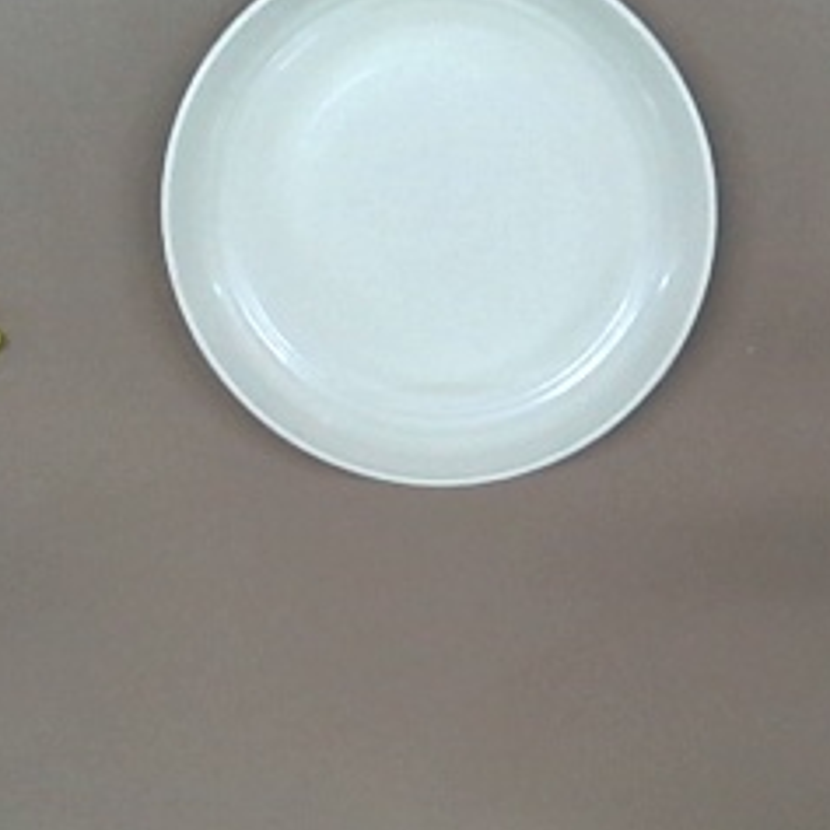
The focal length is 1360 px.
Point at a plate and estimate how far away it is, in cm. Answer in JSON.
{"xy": [436, 190], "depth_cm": 50.2}
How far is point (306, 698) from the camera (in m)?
0.57
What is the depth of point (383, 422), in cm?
52.1
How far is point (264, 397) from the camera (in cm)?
50.8
